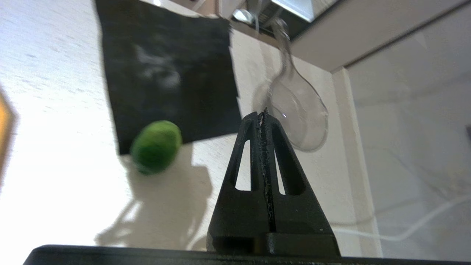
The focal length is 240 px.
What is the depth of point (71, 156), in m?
0.31
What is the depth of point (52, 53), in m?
0.32
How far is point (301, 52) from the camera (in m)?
0.91
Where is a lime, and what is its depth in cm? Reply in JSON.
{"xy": [156, 146], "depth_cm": 30.1}
